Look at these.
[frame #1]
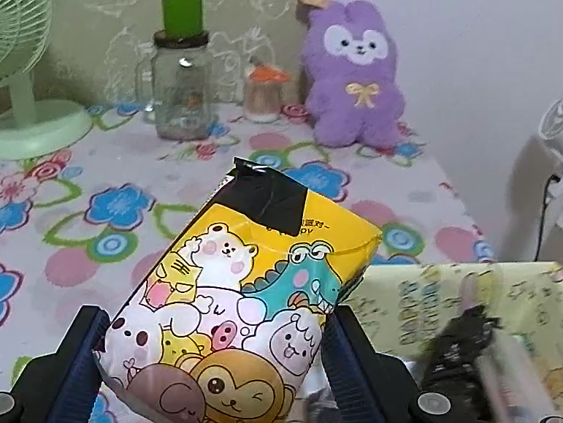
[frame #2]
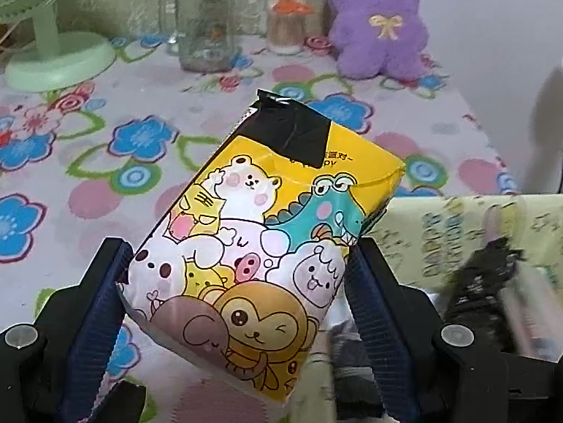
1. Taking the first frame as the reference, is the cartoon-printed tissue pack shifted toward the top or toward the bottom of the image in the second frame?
toward the top
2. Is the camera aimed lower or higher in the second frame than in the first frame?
lower
